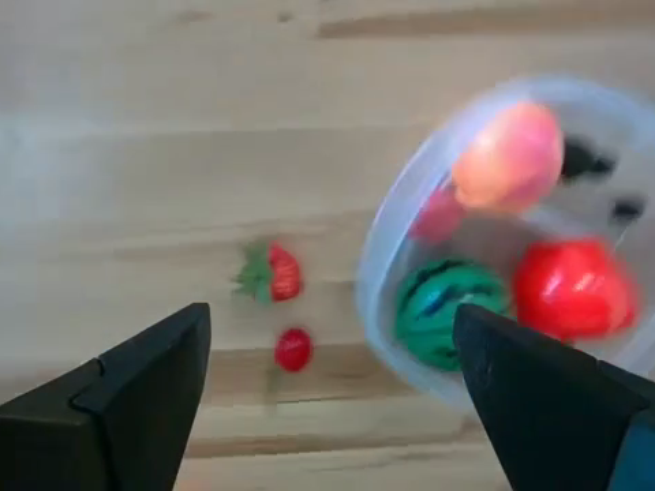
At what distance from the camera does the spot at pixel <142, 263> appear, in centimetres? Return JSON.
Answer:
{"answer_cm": 25.1}
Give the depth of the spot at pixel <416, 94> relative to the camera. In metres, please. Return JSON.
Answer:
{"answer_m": 0.237}
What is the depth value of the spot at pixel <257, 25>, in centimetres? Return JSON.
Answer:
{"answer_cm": 21.7}
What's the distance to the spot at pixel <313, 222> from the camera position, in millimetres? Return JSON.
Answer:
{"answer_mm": 254}
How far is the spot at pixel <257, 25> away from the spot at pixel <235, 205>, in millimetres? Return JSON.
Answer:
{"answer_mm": 93}
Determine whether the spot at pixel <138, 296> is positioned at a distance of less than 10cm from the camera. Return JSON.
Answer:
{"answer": false}
